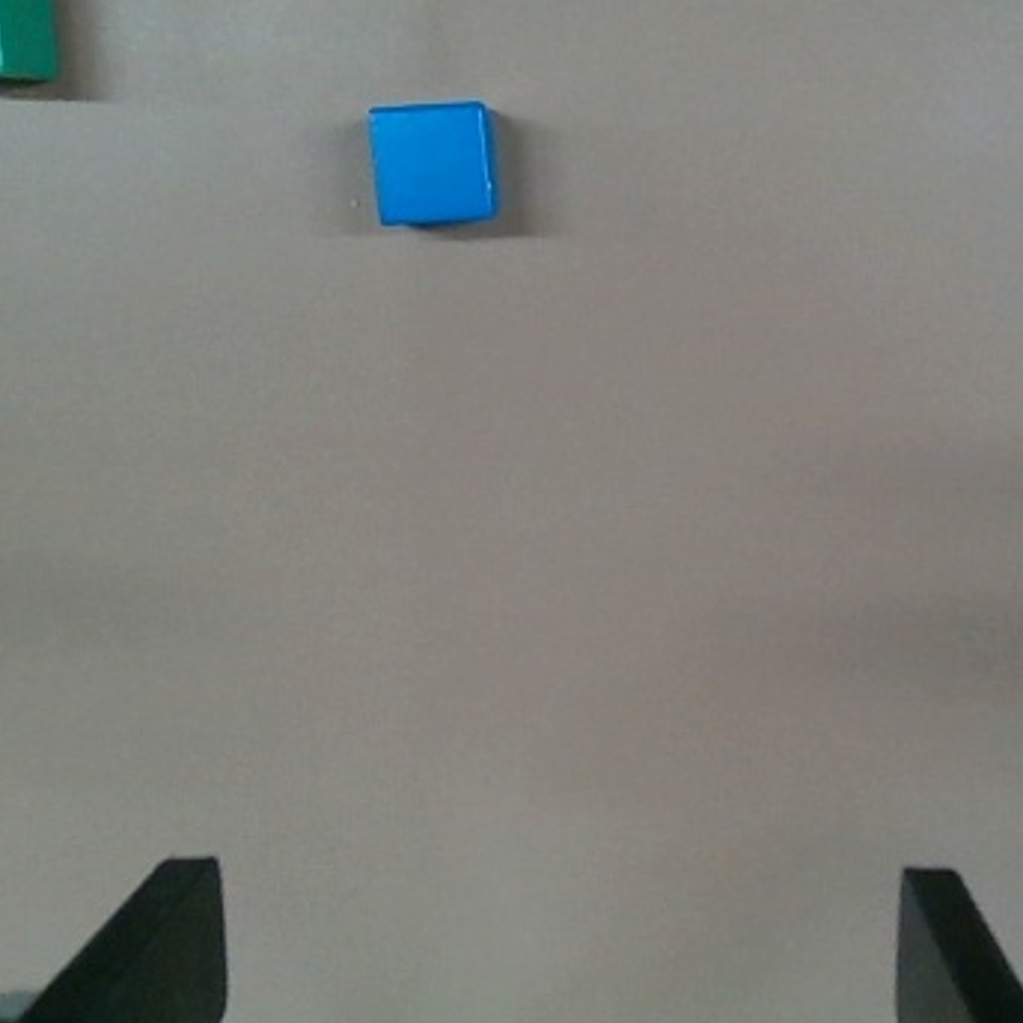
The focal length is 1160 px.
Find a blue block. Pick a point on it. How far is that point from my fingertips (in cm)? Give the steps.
Where the fingertips would meet: at (574, 893), depth: about 16.4 cm
Blue block: at (435, 150), depth: about 49.1 cm
Ahead = object depth - fingertip depth = 49.1 - 16.4 = 32.7 cm
Right of the fingertips: about -8.1 cm
Down from the fingertips: about -19.8 cm
Distance = sqrt(ahead^2 + right^2 + down^2) = sqrt(32.7^2 + (-8.1)^2 + (-19.8)^2) = 39.1 cm
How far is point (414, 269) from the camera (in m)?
0.55
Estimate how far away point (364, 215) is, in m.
0.55
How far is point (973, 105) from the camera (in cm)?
54.3
